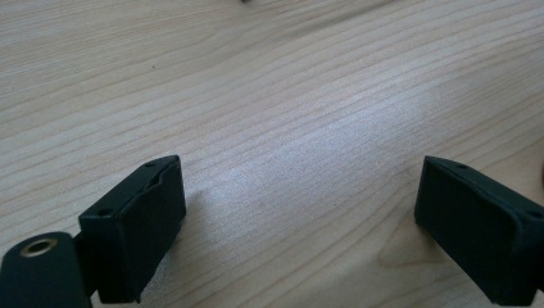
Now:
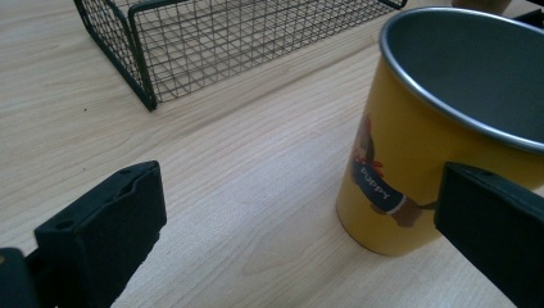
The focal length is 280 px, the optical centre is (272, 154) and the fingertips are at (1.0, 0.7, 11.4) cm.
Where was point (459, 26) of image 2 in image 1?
out of view
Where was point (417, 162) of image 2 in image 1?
out of view
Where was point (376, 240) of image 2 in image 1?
out of view
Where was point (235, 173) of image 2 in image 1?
[365, 102]
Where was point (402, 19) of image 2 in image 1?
out of view
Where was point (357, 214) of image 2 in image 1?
out of view
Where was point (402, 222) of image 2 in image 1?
out of view
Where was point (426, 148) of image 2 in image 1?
out of view
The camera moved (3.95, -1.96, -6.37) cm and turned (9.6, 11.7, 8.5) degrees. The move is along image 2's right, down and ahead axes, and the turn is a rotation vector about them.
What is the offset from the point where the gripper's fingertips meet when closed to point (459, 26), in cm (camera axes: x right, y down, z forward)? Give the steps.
Same point in image 1: out of view, so can't triangulate
Depth by eye ≈ 12.6 cm
Right of the camera ≈ 8.6 cm
Down from the camera ≈ -5.8 cm
Offset = (right, down, depth) - fingertips = (8.6, -5.8, 12.6) - (1.0, 0.7, 11.4) = (7.6, -6.5, 1.2) cm
Between the fingers? no
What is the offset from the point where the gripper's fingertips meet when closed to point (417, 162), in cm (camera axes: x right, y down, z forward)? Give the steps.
Same point in image 1: out of view, so can't triangulate
Depth by eye ≈ 10.0 cm
Right of the camera = (x - centre x) * depth / focal length = (417 - 272) * 10.0 / 280 = 5.2 cm
Down from the camera = (y - centre y) * depth / focal length = (162 - 154) * 10.0 / 280 = 0.3 cm
Offset = (right, down, depth) - fingertips = (5.2, 0.3, 10.0) - (1.0, 0.7, 11.4) = (4.2, -0.4, -1.4) cm
Between the fingers? maybe
